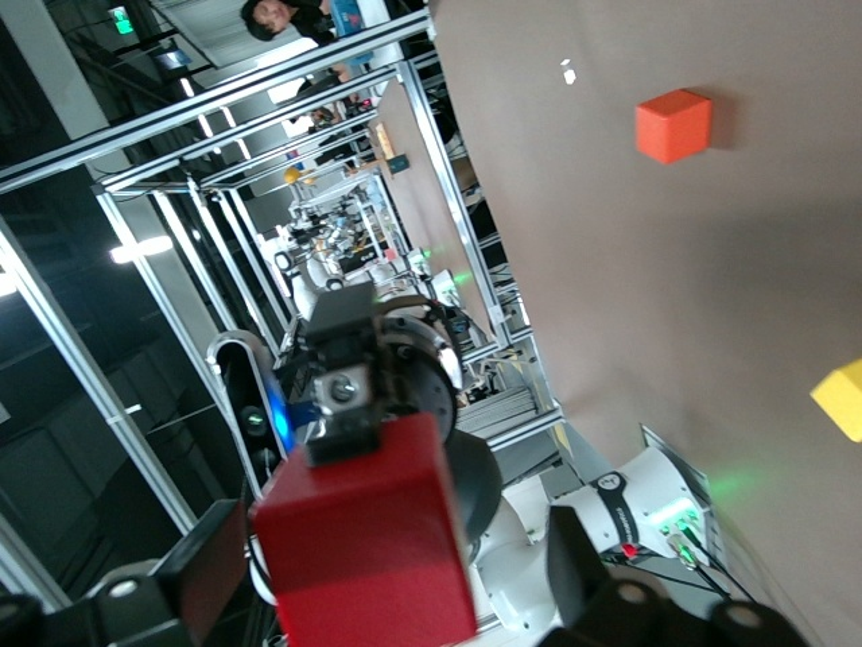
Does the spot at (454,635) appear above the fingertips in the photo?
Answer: No.
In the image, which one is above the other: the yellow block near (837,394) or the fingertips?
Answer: The yellow block near (837,394).
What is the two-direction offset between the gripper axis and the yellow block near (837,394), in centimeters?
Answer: 34.6 centimeters right, then 2.7 centimeters down.
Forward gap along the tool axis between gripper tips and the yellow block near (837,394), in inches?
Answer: Approximately 10.1 inches.
